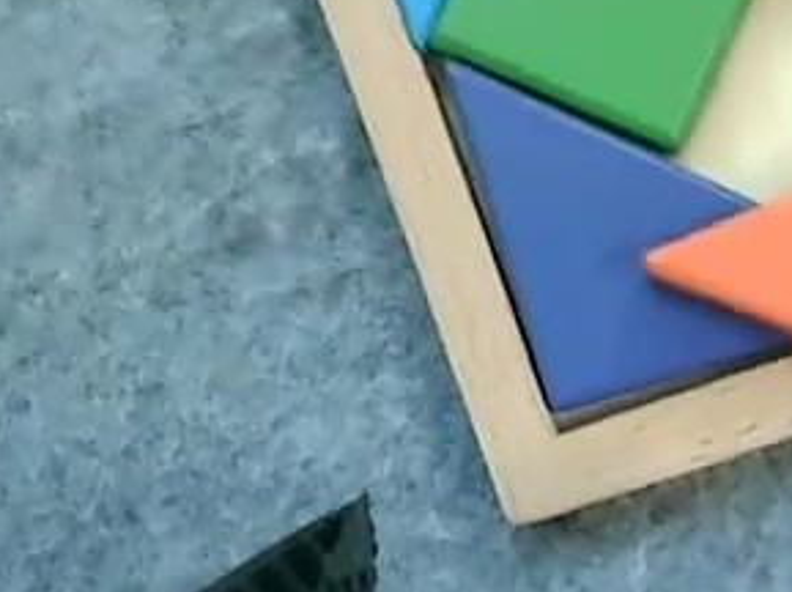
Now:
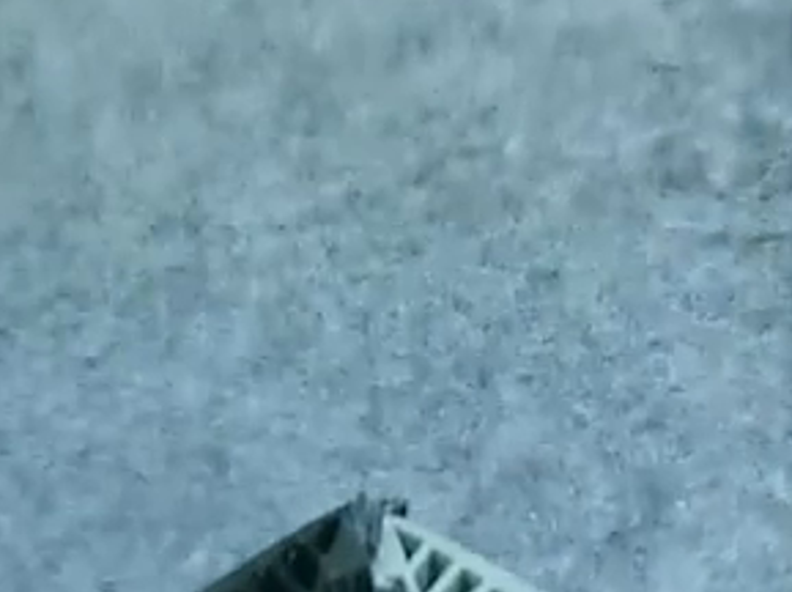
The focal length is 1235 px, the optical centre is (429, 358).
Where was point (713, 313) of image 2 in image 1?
[322, 373]
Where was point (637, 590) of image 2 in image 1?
out of view
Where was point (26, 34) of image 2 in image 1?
out of view
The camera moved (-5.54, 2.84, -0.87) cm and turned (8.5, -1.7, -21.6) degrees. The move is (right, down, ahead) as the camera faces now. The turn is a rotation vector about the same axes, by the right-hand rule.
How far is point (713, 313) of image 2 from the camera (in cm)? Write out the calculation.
In image 1: (322, 373)
Lens distortion: small
Corrected for the turn = (322, 373) rotated by (-8.5, 1.7, 21.6) degrees = (325, 519)
Disparity in x = 325 - 713 = -388 px
Pixels from centre = 325 - 429 = -104 px
Depth = (focal length * move right - pixels from centre * move ahead) / disparity = (1235 * (-5.54) - (-104) * (-0.87)) / (-388) = (-6841.9 - 90.48) / (-388) = -6932.38 / (-388) = 17.9 cm
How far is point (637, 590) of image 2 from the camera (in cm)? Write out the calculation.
In image 1: out of view, so can't triangulate
Depth ~ 17.2 cm
